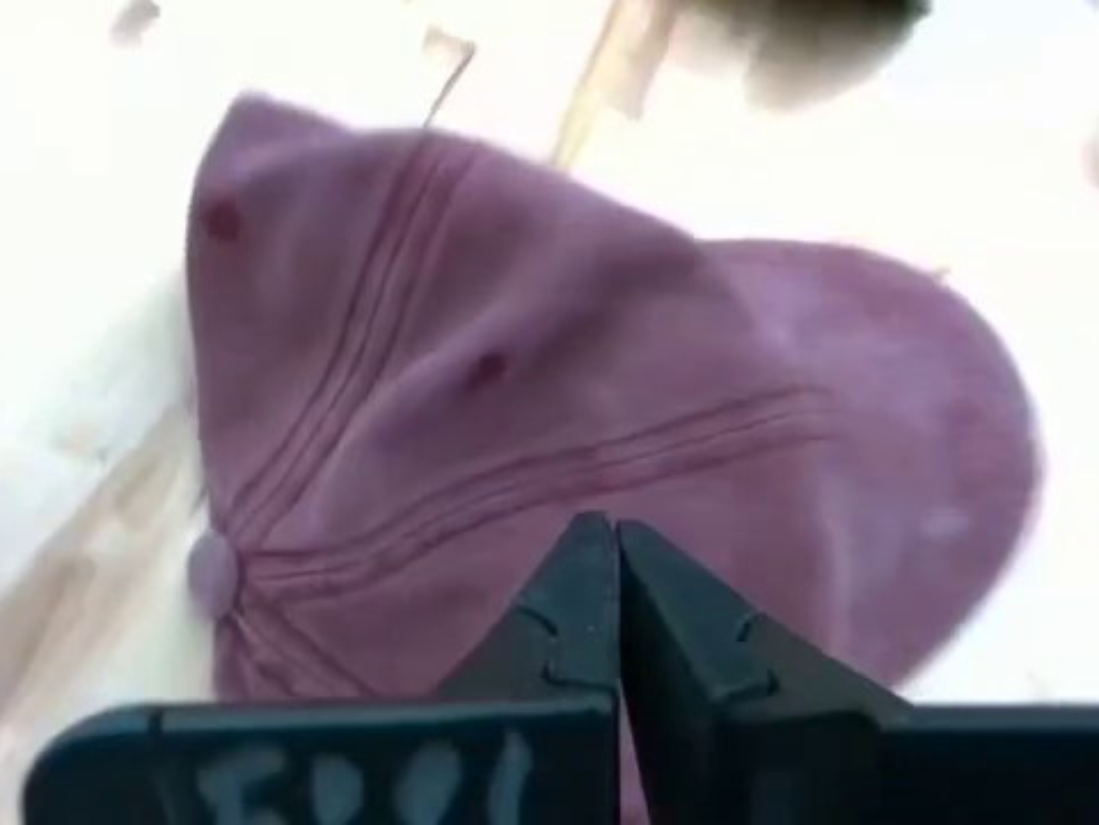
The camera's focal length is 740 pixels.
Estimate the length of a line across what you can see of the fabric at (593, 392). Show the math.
True span ≈ 19.5 cm
Endpoints: (199, 399), (1019, 386)
Apparent span = √((1019 - 199)² + (399 - 386)²) = 820 px
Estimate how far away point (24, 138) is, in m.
0.18
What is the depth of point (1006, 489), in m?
0.18
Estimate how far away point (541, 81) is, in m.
0.24
